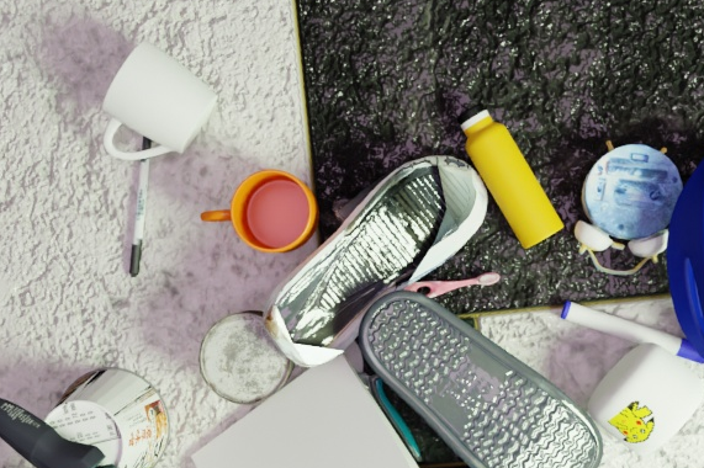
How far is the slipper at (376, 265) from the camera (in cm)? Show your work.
Opposite edges: (273, 342), (472, 167)
Actual span parallel to the image plane: about 25.6 cm
Apparent span = sqrt((472 - 273)^2 + (342 - 167)^2) = 265 px
Focal length: about 1130 px
Depth = focal length * actual span / apparent span = 1130 * 25.6 / 265 = 109.2 cm
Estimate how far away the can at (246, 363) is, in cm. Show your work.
Opposite edges: (217, 321), (264, 399)
Actual span parallel to the image plane: about 9.0 cm
Apparent span = sqrt((264 - 217)^2 + (399 - 321)^2) = 91 px
Depth = focal length * actual span / apparent span = 1130 * 9.0 / 91 = 111.8 cm
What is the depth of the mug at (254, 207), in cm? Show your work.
Opposite edges: (200, 215), (317, 215)
Actual span parallel to the image plane: about 11.4 cm
Apparent span = 317 - 200 = 117 px
Depth = focal length * actual span / apparent span = 1130 * 11.4 / 117 = 110.1 cm
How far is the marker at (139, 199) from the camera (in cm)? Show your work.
Opposite edges: (145, 137), (132, 276)
Actual span parallel to the image plane: about 14.3 cm
Apparent span = sqrt((145 - 132)^2 + (276 - 137)^2) = 140 px
Depth = focal length * actual span / apparent span = 1130 * 14.3 / 140 = 115.4 cm
